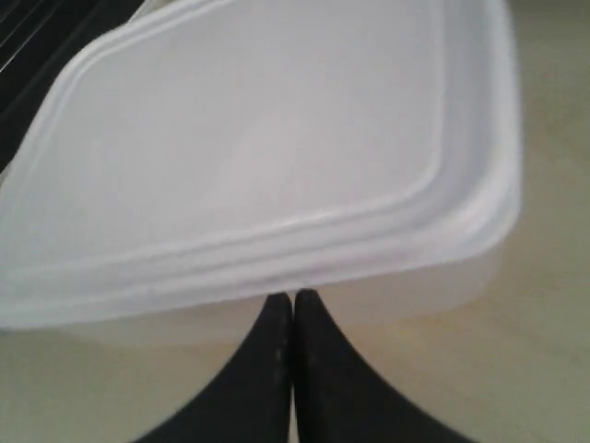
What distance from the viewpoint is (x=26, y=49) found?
278mm

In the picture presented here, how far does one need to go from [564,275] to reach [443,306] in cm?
3.8

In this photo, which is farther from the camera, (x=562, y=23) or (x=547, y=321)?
(x=562, y=23)

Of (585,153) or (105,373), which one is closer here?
(585,153)

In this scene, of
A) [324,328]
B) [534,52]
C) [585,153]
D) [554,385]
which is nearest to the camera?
[324,328]

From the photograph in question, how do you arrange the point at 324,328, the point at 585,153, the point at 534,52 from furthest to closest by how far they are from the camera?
1. the point at 534,52
2. the point at 585,153
3. the point at 324,328

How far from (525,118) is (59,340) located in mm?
232

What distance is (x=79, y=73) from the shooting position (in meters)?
0.310

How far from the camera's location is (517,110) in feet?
0.584

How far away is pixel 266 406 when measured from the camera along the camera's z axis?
0.222ft

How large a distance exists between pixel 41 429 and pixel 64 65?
0.694 feet

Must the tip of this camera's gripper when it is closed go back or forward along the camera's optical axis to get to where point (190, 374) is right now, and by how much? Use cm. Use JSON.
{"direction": "forward", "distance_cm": 6.2}

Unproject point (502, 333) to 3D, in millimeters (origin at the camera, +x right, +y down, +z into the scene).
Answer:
(65, 41, 142)

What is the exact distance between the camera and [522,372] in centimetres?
13.4

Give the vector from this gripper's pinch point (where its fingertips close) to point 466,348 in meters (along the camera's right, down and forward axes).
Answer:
(0.055, 0.014, 0.024)

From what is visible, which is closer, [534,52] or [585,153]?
[585,153]

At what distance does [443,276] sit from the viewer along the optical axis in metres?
0.159

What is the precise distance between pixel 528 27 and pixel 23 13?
11.02 inches

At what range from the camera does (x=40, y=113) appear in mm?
300

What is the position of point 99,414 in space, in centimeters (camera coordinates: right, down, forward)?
(-8.1, 8.9, 19.1)

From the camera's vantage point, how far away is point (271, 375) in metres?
0.077

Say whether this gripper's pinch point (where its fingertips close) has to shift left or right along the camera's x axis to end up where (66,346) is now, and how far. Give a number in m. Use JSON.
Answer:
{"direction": "left", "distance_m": 0.108}

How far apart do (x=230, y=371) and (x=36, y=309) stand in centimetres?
19.7

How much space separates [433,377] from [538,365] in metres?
0.030

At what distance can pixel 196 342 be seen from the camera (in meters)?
0.189

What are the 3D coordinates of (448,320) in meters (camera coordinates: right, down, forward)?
(0.051, 0.039, 0.151)

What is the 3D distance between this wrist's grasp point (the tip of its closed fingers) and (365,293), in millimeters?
55
